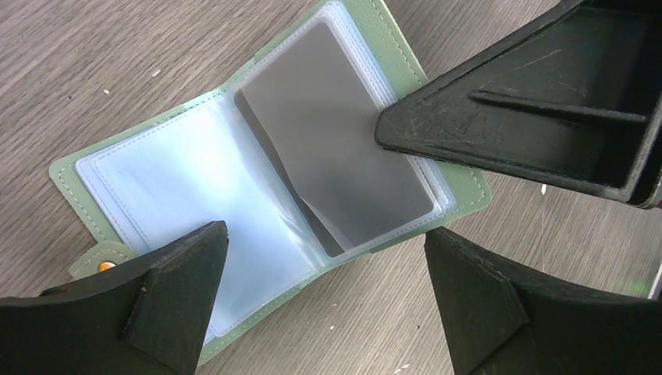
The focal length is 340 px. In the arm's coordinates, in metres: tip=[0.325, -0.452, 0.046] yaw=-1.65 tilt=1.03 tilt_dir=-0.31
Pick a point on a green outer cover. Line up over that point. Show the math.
Green outer cover: pixel (405, 77)
Going straight down, the gripper lands at: (323, 229)
Offset right in the picture ≈ 0.018 m
Offset up in the picture ≈ 0.057 m
Picture right, in the arm's axes = (cos(yaw), sin(yaw)) = (cos(-1.65), sin(-1.65)) = (-0.079, -0.997)
Picture up, in the arm's axes = (-sin(yaw), cos(yaw)) = (0.997, -0.079)
Move = offset right · picture right + offset up · picture up = 0.018 · (-0.079, -0.997) + 0.057 · (0.997, -0.079) = (0.055, -0.022) m
Target = tip + move = (0.325, -0.452) + (0.055, -0.022) = (0.380, -0.474) m
Length of the move = √(0.055² + (-0.022)²) = 0.059 m
Lined up before the move (within 0.02 m)? 0.059 ≥ 0.02, so no
